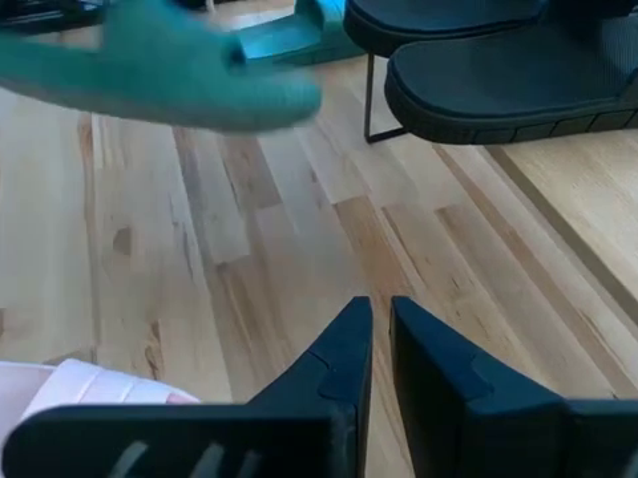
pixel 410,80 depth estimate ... 0.250 metres.
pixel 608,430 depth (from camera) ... 0.033 metres.
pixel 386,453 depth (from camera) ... 0.290 metres.
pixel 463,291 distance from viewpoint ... 0.364 metres.
